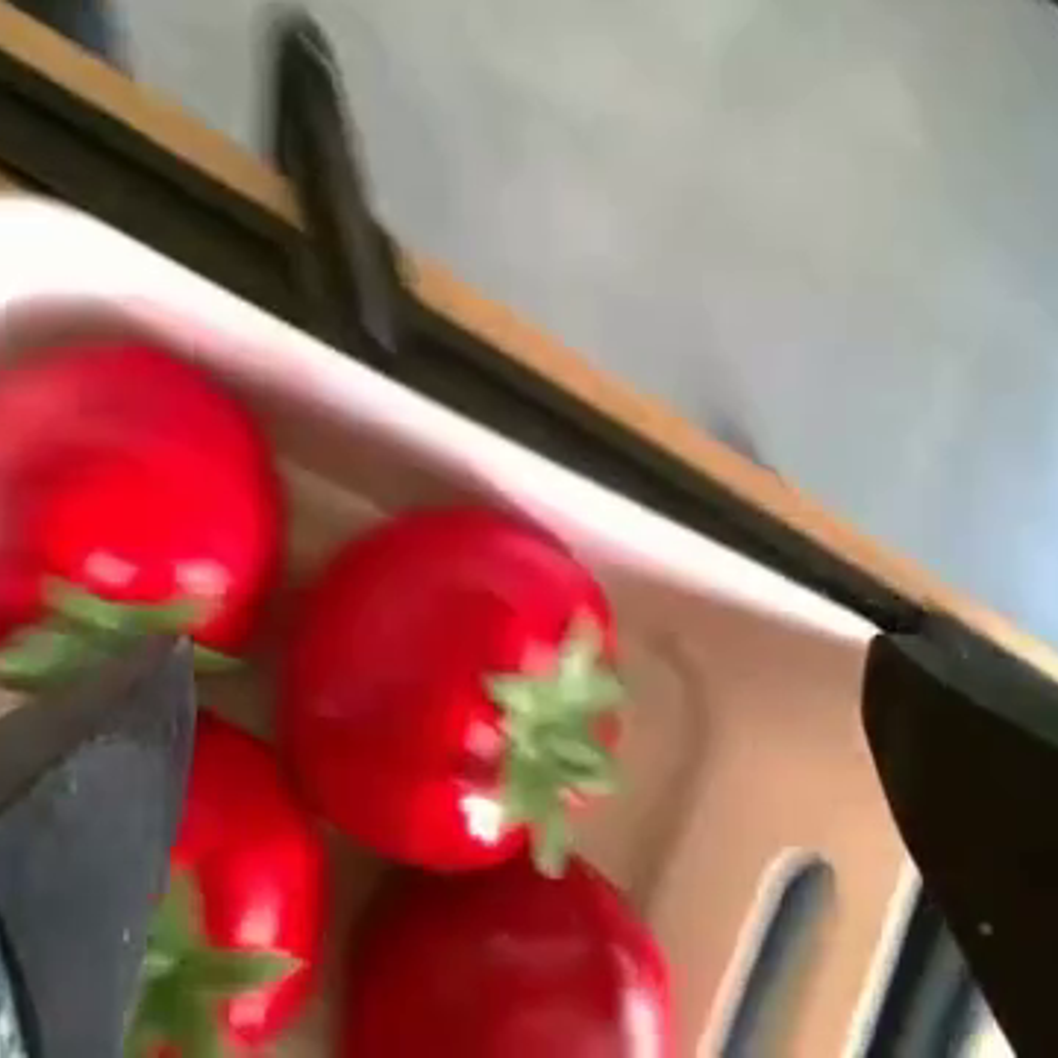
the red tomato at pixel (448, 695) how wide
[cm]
6.5 cm

